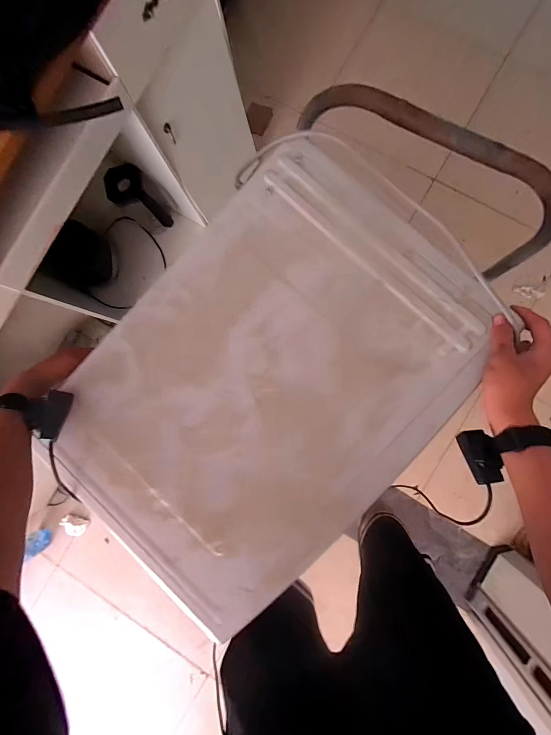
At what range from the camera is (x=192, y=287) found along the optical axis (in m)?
0.443

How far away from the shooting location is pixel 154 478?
0.429 meters

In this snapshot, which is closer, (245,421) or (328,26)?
(245,421)

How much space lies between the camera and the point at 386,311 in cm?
41.9

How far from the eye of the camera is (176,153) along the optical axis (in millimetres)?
923

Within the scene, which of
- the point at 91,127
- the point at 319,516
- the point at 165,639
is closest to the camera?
the point at 319,516

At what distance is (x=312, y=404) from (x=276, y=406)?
50 mm

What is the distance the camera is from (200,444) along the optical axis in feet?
1.396

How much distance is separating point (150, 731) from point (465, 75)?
2889mm

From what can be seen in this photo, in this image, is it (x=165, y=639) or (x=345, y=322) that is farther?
(x=165, y=639)

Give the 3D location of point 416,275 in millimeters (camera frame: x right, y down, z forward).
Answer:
(195, -127, 418)

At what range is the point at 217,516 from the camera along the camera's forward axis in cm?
42.2

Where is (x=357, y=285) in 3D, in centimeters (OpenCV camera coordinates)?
(11.6, -11.5, 42.4)

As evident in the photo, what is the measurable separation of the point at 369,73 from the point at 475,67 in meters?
0.427

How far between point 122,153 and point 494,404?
52.31 inches

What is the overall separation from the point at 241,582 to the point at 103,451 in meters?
0.271

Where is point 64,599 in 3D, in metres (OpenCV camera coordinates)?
(-0.837, 0.920, 1.196)

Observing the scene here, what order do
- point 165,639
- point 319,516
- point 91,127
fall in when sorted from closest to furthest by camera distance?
point 319,516 < point 91,127 < point 165,639

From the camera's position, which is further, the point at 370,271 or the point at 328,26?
the point at 328,26

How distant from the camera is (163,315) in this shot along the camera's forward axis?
0.441m

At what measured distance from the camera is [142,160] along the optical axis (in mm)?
974

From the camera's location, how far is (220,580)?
425 mm

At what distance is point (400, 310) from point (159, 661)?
1.607 meters
